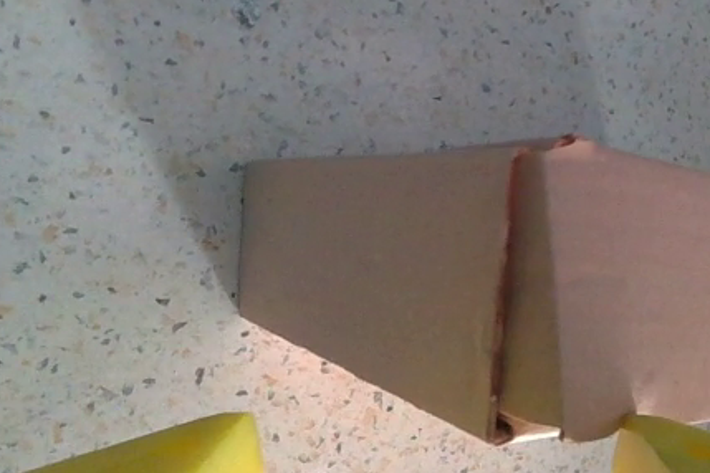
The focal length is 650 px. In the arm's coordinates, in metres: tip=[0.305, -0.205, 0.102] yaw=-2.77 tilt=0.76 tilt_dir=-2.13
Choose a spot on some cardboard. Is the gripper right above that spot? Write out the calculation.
Cardboard: at (530, 290)
Spot straight below the gripper: (222, 329)
Gap right in the image ~ 0.008 m
Gap up in the image ~ 0.024 m
Image right, in the arm's axes = (cos(yaw), sin(yaw)) = (cos(-2.77), sin(-2.77)) = (-0.932, -0.363)
Image up, in the arm's axes = (-sin(yaw), cos(yaw)) = (0.363, -0.932)
Move = gap right * image right + gap up * image up = 0.008 * (-0.932, -0.363) + 0.024 * (0.363, -0.932) = (0.001, -0.025) m
New position = tip + move = (0.305, -0.205) + (0.001, -0.025) = (0.306, -0.230) m
Distance to move = sqrt(0.001**2 + (-0.025)**2) = 0.025 m
Lined up (within 0.02 m)? 0.025 >= 0.02, so no
